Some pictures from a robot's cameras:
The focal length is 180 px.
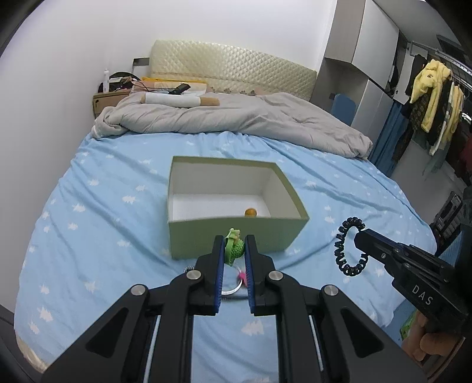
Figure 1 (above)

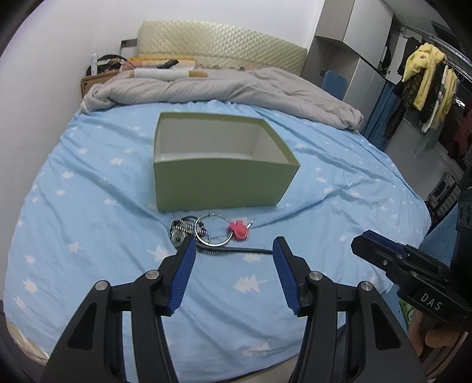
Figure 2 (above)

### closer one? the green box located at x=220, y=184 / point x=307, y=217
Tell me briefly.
The green box located at x=220, y=184, it seems.

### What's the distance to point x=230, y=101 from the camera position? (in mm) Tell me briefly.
Maybe 735 millimeters.

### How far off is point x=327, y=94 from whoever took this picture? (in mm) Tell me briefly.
Looks like 1054 millimeters.

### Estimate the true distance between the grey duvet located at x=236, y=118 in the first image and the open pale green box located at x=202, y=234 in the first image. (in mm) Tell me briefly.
My estimate is 615 millimeters.

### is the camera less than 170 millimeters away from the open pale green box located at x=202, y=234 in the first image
No

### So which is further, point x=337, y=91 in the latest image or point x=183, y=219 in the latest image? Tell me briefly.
Probably point x=337, y=91 in the latest image.

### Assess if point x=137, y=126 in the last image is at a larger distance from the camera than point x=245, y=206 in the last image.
Yes

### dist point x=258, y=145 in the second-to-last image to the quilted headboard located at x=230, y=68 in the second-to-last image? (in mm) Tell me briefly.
That's roughly 1227 millimeters.

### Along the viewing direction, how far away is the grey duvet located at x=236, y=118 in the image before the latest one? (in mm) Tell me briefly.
740 millimeters from the camera.

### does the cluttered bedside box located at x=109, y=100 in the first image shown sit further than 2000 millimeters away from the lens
No

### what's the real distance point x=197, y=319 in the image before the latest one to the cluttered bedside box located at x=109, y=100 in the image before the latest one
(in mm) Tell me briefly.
My estimate is 1600 millimeters.

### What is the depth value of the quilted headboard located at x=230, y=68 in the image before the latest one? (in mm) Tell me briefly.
1426 millimeters from the camera.

